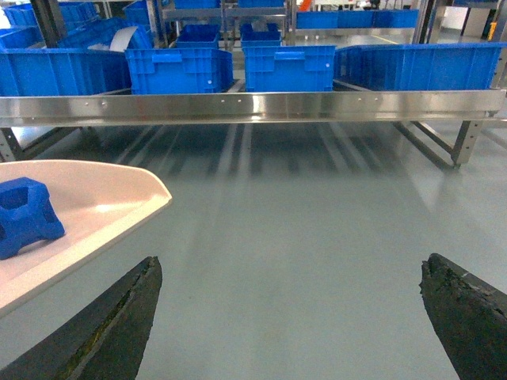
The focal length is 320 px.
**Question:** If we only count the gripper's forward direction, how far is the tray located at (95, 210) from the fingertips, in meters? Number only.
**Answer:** 0.167

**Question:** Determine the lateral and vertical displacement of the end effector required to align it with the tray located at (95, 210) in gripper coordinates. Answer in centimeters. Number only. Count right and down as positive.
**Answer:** [-16.3, 8.8]

